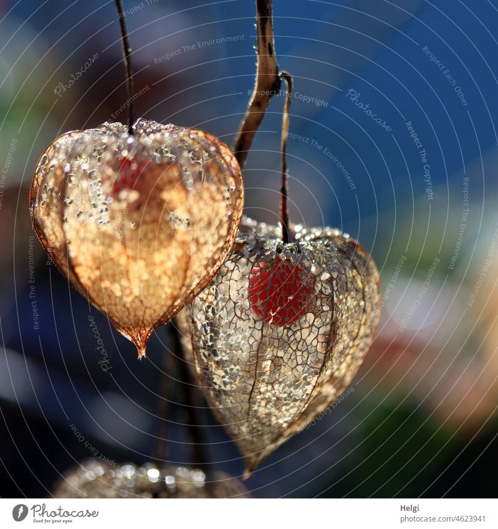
Width of the dried lantern husk at pixel column 280, row 337 please. I need it in centimeters. No need to be exact. Tell me briefly.
5 cm or so.
Guess the length of the thin brown stem at pixel column 285, row 163. I need it in centimeters. No need to be exact. Answer in a sentence.
I'd put the thin brown stem at pixel column 285, row 163 at 3 cm.
